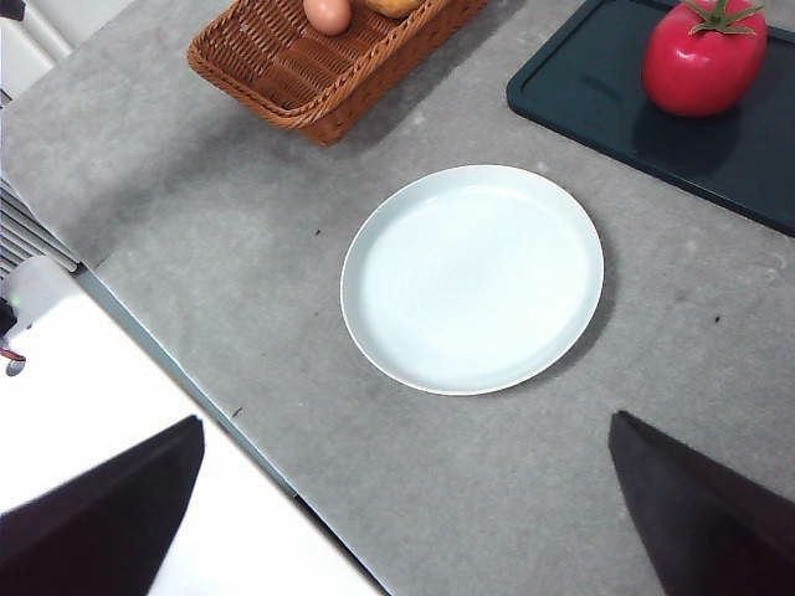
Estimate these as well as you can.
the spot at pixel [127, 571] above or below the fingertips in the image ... below
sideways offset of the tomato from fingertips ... 19 cm right
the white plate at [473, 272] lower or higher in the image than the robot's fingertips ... higher
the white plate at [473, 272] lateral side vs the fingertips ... right
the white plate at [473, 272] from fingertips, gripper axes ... 5 cm right; 6 cm down; 28 cm forward
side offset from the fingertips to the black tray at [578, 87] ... 14 cm right
